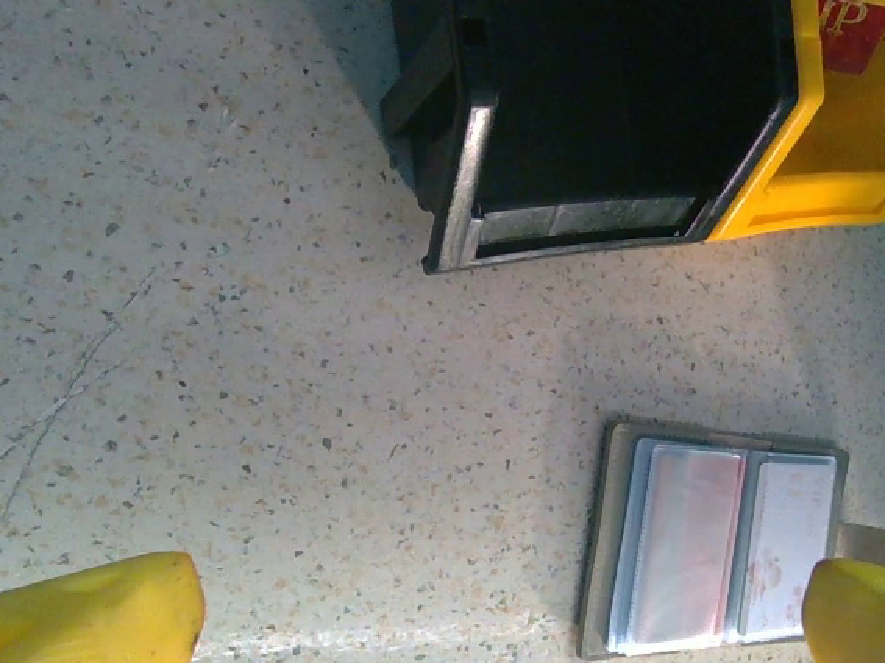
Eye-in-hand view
Would someone who claims the whitish card seen at (785,540) lies left of the image centre be mistaken?

yes

On a centred gripper, which side is a bumper pad against the pinkish card seen at (679,548) least needed, left or right?

left

